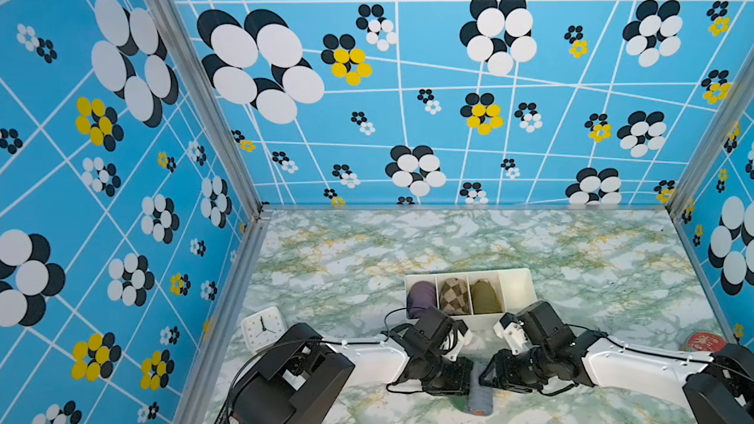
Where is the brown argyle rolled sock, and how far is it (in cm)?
(454, 292), 98.2 cm
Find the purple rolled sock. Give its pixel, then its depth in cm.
(422, 296), 98.2 cm
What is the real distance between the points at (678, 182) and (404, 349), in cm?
93.1
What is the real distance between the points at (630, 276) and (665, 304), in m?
0.100
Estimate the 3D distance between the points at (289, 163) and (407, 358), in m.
0.706
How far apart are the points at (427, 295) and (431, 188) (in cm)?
36.6
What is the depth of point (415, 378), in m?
0.731
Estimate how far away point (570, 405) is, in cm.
88.2
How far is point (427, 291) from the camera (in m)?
0.986
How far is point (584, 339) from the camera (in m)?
0.687
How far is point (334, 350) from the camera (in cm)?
52.8
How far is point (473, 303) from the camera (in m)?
0.965
